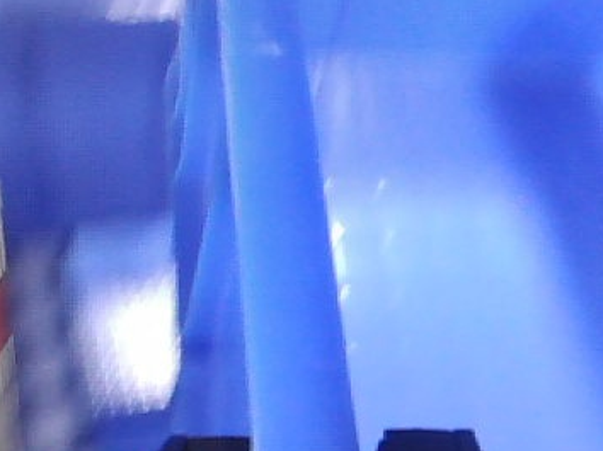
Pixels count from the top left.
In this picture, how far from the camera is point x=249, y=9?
20.5 cm.
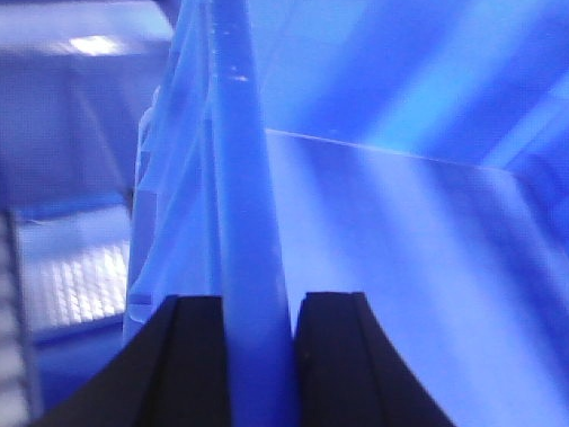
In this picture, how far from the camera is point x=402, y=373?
8.6 cm.
